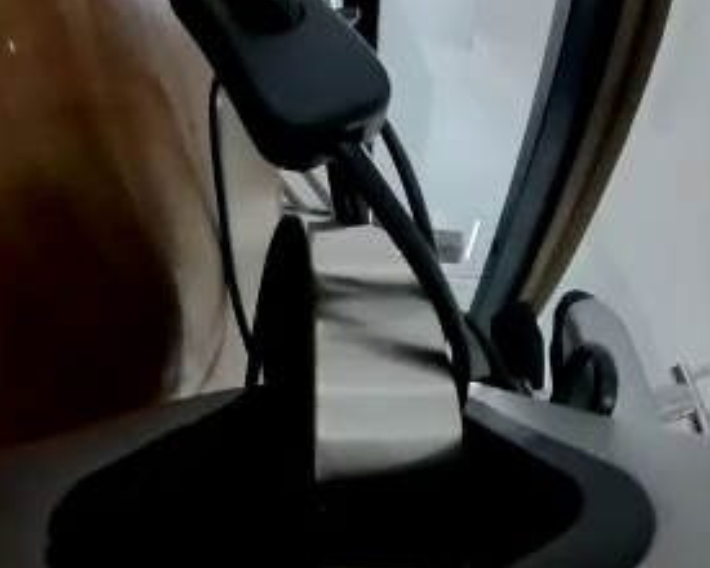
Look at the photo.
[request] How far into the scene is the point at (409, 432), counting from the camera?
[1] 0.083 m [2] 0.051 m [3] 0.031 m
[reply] [1]
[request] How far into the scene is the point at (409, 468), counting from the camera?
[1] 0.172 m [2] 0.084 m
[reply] [2]
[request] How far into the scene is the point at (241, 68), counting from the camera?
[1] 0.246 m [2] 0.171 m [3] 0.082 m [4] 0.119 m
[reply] [3]
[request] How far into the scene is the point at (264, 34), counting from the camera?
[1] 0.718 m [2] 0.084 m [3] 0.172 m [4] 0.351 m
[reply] [2]
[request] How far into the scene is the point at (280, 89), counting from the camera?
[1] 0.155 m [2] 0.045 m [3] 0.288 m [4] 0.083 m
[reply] [4]
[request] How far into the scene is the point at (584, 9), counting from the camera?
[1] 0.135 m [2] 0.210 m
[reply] [2]
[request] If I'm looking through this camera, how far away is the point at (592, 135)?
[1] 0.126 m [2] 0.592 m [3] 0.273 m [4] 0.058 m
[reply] [3]
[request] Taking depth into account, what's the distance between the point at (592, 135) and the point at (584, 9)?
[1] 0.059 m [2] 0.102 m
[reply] [2]
